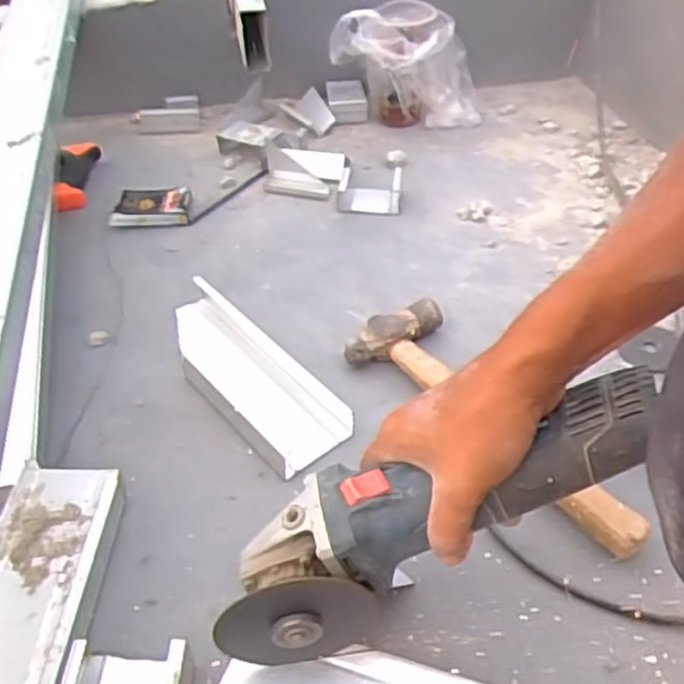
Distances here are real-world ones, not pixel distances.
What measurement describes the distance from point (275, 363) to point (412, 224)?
300 millimetres

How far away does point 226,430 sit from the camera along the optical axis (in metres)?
0.635

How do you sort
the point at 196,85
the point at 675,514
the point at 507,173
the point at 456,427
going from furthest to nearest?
the point at 196,85 → the point at 507,173 → the point at 456,427 → the point at 675,514

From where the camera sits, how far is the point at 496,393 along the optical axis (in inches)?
15.13

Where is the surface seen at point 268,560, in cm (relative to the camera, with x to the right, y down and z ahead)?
(-4.4, 13.1, 43.1)

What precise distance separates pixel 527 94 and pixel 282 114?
1.325 ft

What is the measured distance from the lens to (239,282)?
2.579ft

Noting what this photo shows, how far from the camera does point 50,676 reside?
1.459ft

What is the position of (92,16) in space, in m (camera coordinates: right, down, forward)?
(-0.352, -0.459, 1.017)

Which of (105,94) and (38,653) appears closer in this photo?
(38,653)

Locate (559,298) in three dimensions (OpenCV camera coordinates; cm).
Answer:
(11.3, -2.2, 37.2)

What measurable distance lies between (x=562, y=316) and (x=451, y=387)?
0.245 feet

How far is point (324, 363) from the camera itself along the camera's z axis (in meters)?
0.697

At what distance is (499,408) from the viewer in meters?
0.385

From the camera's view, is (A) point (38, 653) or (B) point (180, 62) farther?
(B) point (180, 62)

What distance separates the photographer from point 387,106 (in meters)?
1.083

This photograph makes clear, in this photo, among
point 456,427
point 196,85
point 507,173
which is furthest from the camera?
point 196,85

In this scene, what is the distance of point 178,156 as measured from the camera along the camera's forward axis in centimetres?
99.3

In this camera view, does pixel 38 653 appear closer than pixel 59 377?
Yes

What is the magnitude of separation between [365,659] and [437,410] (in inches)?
6.89

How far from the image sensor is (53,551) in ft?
1.682

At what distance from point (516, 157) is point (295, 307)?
1.496 ft

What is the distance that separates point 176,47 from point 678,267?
2.973 ft
